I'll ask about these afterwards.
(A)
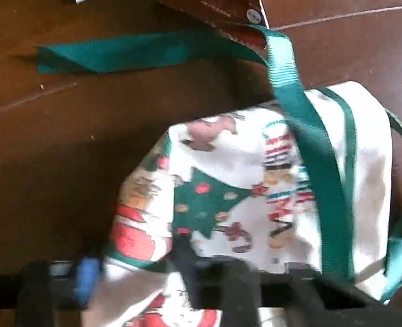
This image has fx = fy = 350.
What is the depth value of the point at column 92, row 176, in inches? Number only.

6.4

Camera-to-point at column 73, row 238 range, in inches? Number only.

6.5

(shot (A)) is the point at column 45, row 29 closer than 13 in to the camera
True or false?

true

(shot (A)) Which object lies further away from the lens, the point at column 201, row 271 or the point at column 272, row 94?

point at column 272, row 94

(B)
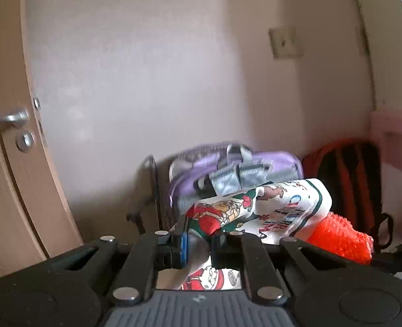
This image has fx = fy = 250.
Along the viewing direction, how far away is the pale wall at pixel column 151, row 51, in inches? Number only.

23.0

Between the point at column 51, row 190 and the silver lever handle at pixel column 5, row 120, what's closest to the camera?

silver lever handle at pixel column 5, row 120

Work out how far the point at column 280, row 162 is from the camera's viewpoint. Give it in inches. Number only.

18.9

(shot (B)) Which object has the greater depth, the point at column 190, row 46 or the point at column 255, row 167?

point at column 190, row 46

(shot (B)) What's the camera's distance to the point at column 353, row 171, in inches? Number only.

23.6

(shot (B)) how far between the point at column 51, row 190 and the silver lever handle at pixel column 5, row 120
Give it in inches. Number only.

8.8

